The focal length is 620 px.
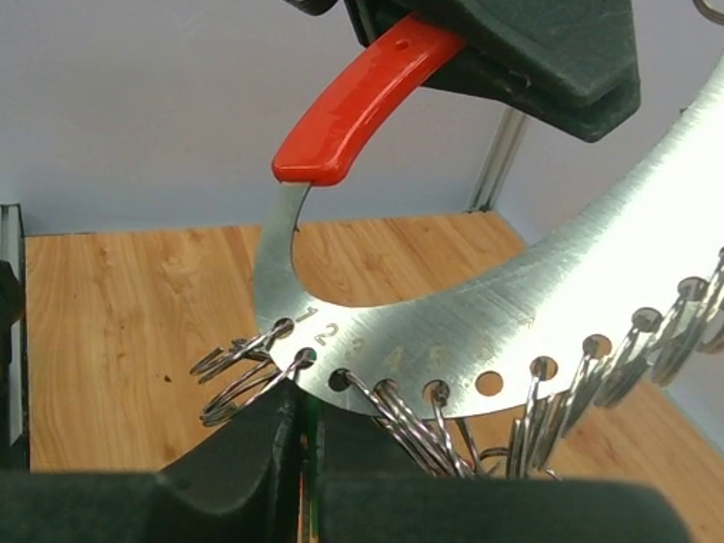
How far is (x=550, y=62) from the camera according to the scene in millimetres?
123

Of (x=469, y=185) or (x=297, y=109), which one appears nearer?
(x=297, y=109)

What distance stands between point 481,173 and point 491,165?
0.074 ft

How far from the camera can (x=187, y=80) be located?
76.0 cm

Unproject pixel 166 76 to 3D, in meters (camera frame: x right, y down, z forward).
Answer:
(-0.240, -0.238, 0.747)

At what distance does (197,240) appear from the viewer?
31.69 inches

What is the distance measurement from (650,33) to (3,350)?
810 millimetres

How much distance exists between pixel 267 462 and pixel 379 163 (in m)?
0.897

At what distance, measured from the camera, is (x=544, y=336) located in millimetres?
103

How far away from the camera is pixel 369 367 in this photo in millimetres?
110

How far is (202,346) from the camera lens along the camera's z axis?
66.1 centimetres

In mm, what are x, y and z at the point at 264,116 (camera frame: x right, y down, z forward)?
(-132, -209, 830)

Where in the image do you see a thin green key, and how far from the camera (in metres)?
(310, 450), 0.087 metres

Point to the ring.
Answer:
(596, 277)

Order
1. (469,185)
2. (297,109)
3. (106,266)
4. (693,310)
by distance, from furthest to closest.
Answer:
(469,185)
(297,109)
(106,266)
(693,310)

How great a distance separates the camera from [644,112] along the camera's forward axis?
2.616 ft

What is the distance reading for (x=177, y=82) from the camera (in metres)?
0.757

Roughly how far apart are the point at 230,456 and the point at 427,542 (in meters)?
0.058

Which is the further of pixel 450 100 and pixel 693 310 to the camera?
pixel 450 100
